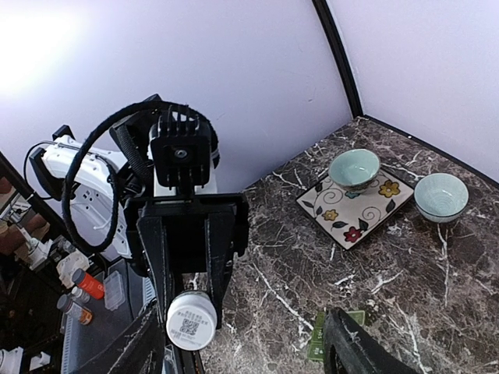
(1) Along the approach axis only, how far from the fingertips to the white cap at pixel (191, 322)? Answer in a sentence.
Solution: Along the tool axis, the white cap at pixel (191, 322) sits beyond the tool tip by 0.019 m.
(2) Calculate the gripper-frame translation, excluding approach, that aligns the gripper with the white cap at pixel (191, 322). Answer in a sentence.
Solution: The in-plane displacement between the gripper axis and the white cap at pixel (191, 322) amounts to 0.026 m to the left and 0.028 m down.
